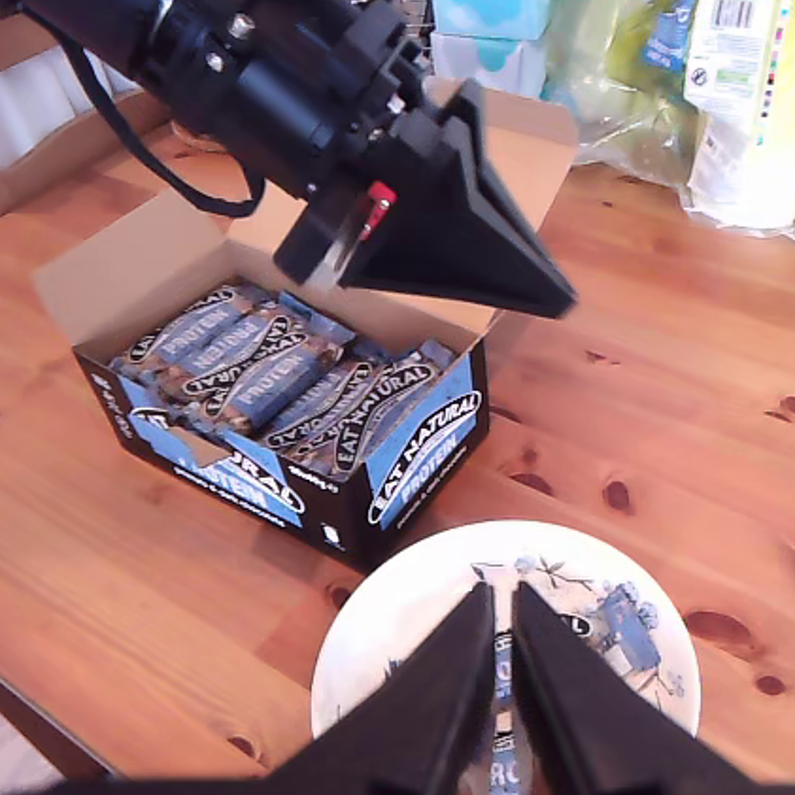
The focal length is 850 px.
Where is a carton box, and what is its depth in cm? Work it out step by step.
Pixel: (133, 274)
Edges: (74, 249), (460, 463)
Apparent size = sqrt((460 - 74)^2 + (463 - 249)^2) = 441 px
Actual size ≈ 29.4 cm
Distance = focal length * actual size / apparent size = 850 * 29.4 / 441 = 56.7 cm
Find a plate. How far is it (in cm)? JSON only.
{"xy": [592, 584], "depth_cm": 48.8}
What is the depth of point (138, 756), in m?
0.454
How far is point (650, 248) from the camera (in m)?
0.752
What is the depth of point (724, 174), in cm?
72.7
